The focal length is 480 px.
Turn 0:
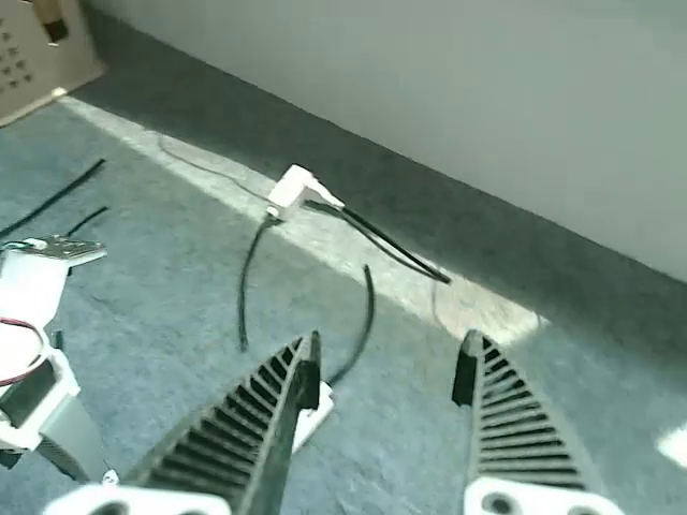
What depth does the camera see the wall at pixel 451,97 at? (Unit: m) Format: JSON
{"result_m": 0.431}
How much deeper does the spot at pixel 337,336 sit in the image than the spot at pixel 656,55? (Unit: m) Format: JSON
{"result_m": 0.083}
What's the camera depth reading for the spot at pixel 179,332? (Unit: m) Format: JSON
{"result_m": 0.396}
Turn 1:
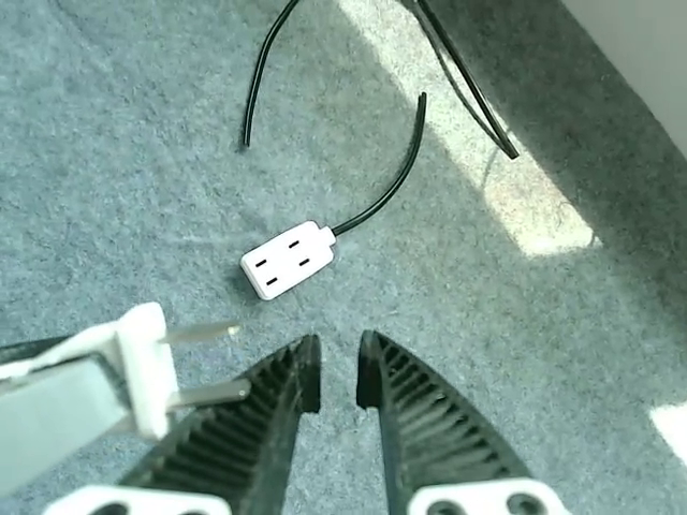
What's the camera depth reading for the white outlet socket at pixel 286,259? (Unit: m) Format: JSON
{"result_m": 0.278}
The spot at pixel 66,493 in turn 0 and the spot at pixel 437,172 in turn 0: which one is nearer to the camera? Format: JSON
{"result": "spot at pixel 66,493 in turn 0"}
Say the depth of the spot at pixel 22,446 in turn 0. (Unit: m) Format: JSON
{"result_m": 0.225}
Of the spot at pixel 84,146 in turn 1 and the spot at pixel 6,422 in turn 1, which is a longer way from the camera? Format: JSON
{"result": "spot at pixel 84,146 in turn 1"}
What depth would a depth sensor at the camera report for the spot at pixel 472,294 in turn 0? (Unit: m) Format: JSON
{"result_m": 0.430}
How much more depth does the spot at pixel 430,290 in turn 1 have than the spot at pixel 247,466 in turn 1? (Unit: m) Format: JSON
{"result_m": 0.233}
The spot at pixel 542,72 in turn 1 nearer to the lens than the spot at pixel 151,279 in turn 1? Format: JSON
{"result": false}
